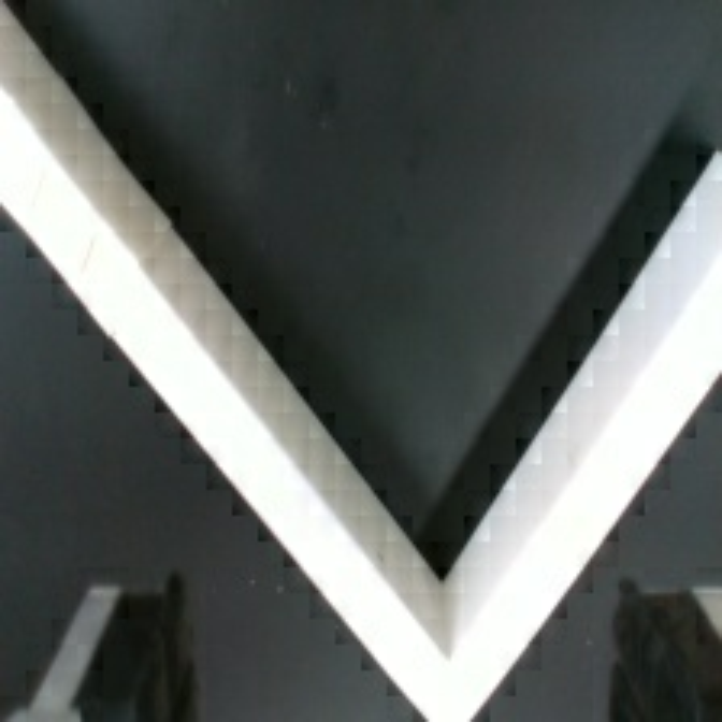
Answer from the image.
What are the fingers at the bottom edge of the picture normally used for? They are normally used for grasping and holding objects.
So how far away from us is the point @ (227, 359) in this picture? Around 19.6 cm.
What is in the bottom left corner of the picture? It is a blurry dark and grey part that looks like one of the gripper's own fingers.
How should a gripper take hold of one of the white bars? It should line its fingers up with the bar's two long sides and close gently across its narrow width.
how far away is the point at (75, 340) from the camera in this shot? Around 22.2 cm.
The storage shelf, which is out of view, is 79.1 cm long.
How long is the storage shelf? The storage shelf is 79.1 cm long.
